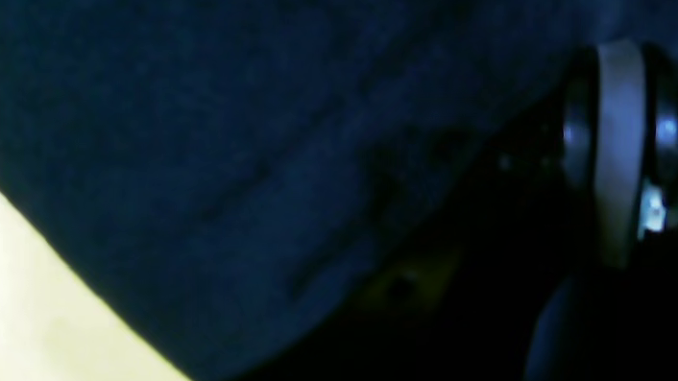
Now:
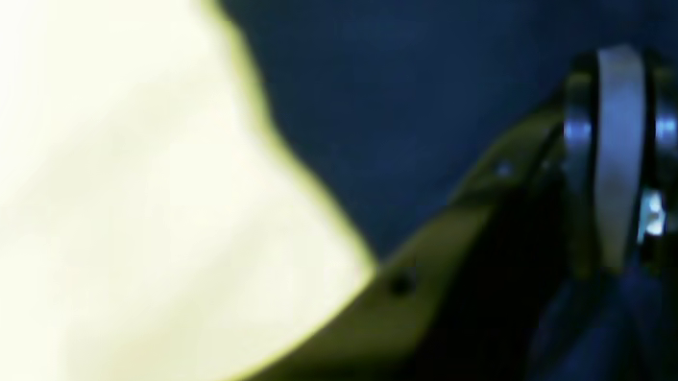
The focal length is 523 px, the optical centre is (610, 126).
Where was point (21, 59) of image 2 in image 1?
out of view
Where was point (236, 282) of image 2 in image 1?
[21, 330]
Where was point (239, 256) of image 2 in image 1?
[18, 297]
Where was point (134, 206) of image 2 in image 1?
out of view
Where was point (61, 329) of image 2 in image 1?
out of view
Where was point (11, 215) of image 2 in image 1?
out of view
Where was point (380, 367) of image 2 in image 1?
on the gripper
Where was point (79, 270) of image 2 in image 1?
out of view
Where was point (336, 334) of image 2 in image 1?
on the gripper
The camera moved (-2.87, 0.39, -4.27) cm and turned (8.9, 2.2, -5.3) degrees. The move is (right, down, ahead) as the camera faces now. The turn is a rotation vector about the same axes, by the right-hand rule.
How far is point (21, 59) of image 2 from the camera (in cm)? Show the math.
Match in image 1: out of view, so can't triangulate
Depth ≈ 12.5 cm
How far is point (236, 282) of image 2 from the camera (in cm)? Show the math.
Match in image 1: (21, 330)
Lens distortion: too large to triangulate
Depth ≈ 13.1 cm
